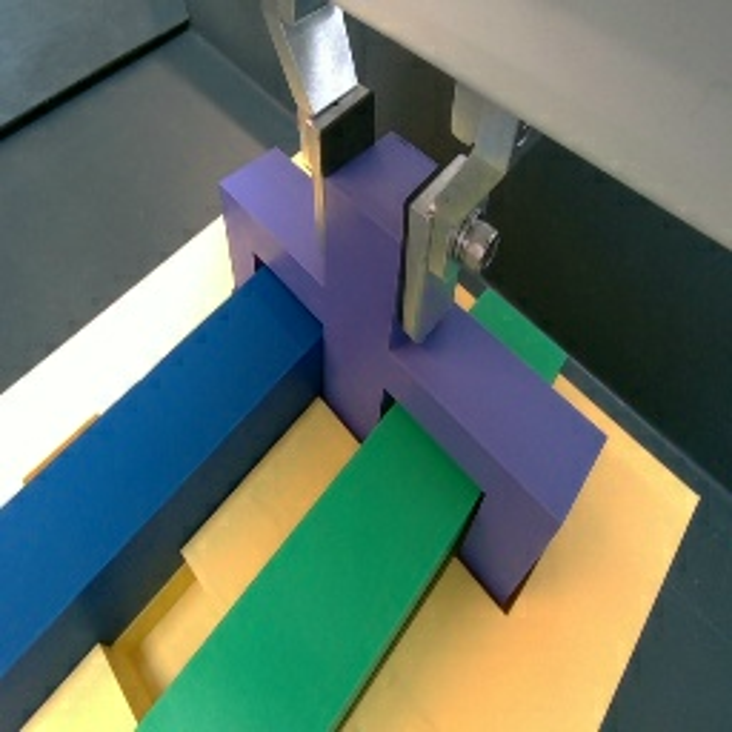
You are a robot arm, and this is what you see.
[request] For the log: distance between the spot at pixel [184, 513] and the spot at pixel [335, 235], in centimetres?
[reply] 8.9 cm
[request] For the log: distance between the spot at pixel [167, 273] and the spot at pixel [358, 278], in centimetres?
[reply] 12.3 cm
[request] For the log: distance between the spot at pixel [373, 616] and the spot at pixel [604, 659], in centimetres?
[reply] 8.4 cm
[request] What's the distance from my viewpoint to the spot at pixel [358, 278], in centimetres?
[reply] 14.1 cm
[request] Give the depth of the spot at pixel [184, 513] relative to the camera. Give it in centimetres.
[reply] 15.6 cm
